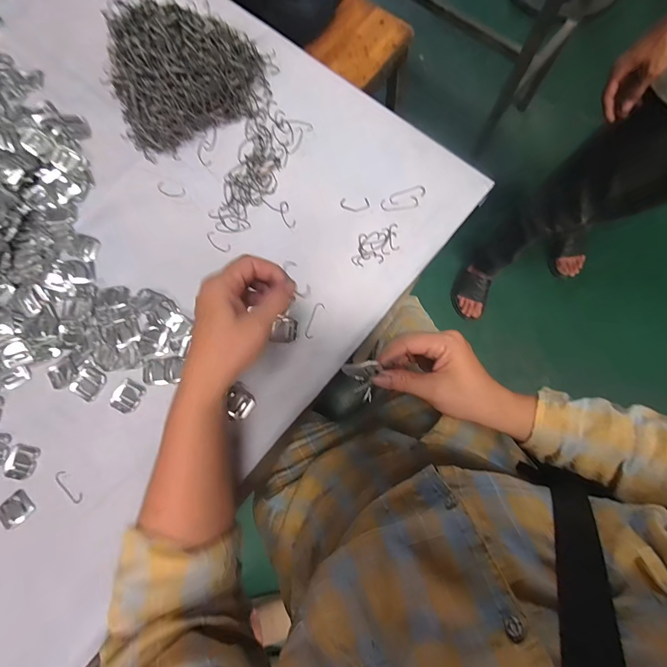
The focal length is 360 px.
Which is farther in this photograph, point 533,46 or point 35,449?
point 533,46

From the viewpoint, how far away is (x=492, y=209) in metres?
1.308

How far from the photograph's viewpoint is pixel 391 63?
705 millimetres

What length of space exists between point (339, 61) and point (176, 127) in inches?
16.40

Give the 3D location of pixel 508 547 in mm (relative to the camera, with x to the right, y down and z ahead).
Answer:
(112, 137, 233)

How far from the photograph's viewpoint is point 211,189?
46.7cm

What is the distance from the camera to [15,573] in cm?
40.2

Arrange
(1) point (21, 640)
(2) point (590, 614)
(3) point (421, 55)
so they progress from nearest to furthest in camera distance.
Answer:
(2) point (590, 614), (1) point (21, 640), (3) point (421, 55)

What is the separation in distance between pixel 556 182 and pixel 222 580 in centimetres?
88.2

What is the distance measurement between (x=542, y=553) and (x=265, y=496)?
0.336 metres

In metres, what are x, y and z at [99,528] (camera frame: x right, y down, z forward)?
(-0.257, 0.214, 0.408)

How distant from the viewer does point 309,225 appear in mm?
454

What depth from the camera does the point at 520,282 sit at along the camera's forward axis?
125.9 cm

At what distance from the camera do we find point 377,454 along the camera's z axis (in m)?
0.397

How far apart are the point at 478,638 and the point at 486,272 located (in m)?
1.094

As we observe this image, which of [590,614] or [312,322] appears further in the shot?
[312,322]

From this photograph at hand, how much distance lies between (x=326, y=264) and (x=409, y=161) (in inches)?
6.81

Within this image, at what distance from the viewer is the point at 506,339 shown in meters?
1.255

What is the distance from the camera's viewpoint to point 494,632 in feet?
0.654

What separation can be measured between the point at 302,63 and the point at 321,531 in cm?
58.8

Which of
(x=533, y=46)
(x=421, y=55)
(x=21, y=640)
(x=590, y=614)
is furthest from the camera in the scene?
(x=421, y=55)

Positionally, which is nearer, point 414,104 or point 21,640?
point 21,640

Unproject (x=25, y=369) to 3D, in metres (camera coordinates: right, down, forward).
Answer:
(-0.371, 0.043, 0.442)
